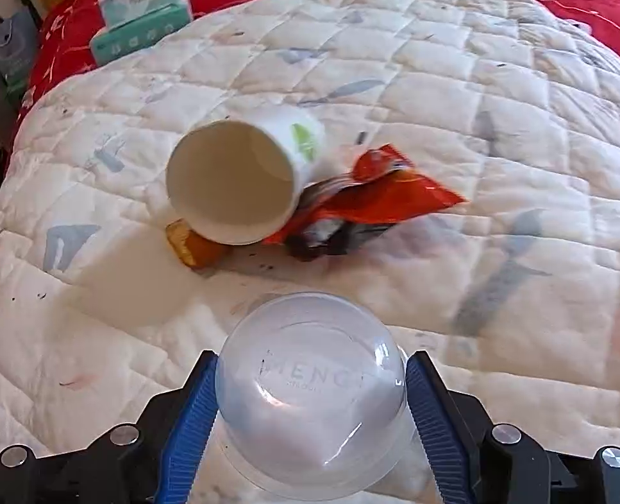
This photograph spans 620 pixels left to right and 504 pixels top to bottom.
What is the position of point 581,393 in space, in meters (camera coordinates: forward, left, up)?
(0.136, -0.120, -0.062)

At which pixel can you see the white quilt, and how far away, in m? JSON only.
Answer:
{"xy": [536, 182], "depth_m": 0.224}

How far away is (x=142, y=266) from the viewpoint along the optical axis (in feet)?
0.752

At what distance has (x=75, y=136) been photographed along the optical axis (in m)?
0.328

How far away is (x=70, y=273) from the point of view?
0.743 feet

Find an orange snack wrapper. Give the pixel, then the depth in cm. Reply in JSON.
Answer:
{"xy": [376, 202], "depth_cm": 19.3}

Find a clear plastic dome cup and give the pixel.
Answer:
(308, 393)

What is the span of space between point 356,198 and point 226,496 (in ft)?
0.499

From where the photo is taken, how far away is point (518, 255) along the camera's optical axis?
0.181 metres

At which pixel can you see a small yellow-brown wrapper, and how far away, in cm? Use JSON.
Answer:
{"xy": [193, 244], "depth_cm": 22.3}

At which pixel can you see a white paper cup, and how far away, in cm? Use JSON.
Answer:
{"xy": [242, 180], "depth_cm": 19.0}

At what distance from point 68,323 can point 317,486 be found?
0.586 feet

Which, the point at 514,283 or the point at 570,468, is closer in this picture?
the point at 570,468

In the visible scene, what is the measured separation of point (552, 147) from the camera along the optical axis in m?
0.245

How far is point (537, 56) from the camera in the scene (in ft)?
1.080

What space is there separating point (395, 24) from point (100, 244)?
15.11 inches

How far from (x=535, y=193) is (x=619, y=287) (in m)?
0.084

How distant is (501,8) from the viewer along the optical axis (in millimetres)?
421

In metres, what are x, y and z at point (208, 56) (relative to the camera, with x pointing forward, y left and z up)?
(0.391, 0.112, 0.217)

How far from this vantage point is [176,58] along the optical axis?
40.1cm

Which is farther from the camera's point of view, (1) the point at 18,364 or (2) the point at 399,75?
(2) the point at 399,75

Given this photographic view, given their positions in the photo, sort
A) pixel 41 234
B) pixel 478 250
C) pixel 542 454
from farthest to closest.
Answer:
pixel 41 234
pixel 478 250
pixel 542 454
